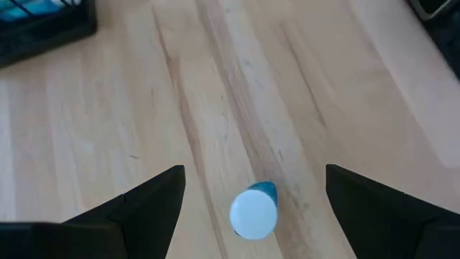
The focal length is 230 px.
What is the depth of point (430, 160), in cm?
18.4
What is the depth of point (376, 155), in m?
0.191
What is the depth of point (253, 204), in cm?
11.2
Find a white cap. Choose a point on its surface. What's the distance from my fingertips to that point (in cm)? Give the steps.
Where the fingertips would meet: pixel (253, 172), depth ≈ 11.0 cm
White cap: pixel (253, 209), depth ≈ 11.2 cm
Forward = object depth − fingertip depth = 11.2 − 11.0 = 0.2 cm
Right of the fingertips ≈ 0.0 cm
Down from the fingertips ≈ 1.8 cm
Total distance = √(forward² + right² + down²) = √(0.2² + 0.0² + 1.8²) = 1.8 cm
